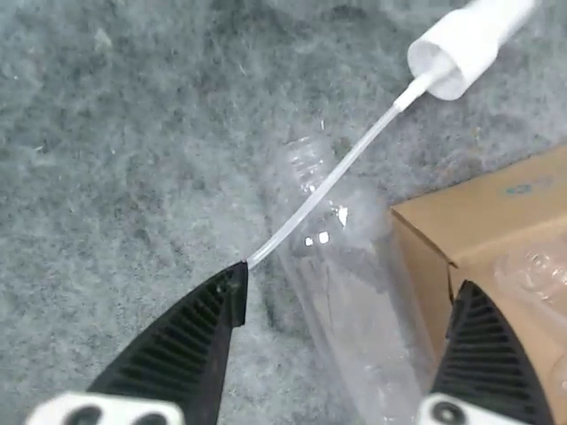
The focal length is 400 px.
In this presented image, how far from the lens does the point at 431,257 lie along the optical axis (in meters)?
0.141

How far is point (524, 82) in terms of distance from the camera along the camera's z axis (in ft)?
0.545

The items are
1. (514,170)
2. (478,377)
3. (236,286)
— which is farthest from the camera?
(514,170)

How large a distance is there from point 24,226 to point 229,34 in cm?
10.5

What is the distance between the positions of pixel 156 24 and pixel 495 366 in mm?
144

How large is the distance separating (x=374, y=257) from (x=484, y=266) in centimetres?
5.1

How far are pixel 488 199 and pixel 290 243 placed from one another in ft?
0.258

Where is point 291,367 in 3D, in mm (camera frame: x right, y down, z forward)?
(5, 73, 188)

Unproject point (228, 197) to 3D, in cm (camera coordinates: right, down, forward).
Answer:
(-2.1, -0.5, 16.3)

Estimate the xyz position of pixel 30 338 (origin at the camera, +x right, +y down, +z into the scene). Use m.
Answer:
(-0.103, 0.053, 0.166)

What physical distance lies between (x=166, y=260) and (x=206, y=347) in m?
0.076

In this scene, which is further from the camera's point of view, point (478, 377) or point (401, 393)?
point (401, 393)

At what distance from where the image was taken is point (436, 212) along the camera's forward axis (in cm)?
15.5

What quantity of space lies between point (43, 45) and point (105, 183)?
5.1 centimetres

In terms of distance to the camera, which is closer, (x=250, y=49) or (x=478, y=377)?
(x=478, y=377)

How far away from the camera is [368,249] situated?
0.173 meters

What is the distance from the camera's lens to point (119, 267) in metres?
0.164

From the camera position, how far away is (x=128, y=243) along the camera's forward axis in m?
0.162

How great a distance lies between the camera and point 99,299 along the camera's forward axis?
6.55 inches

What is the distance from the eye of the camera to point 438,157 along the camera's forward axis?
0.169 m

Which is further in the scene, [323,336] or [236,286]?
[323,336]

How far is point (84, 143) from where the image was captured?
0.149 metres

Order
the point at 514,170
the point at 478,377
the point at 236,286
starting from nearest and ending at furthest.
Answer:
1. the point at 478,377
2. the point at 236,286
3. the point at 514,170
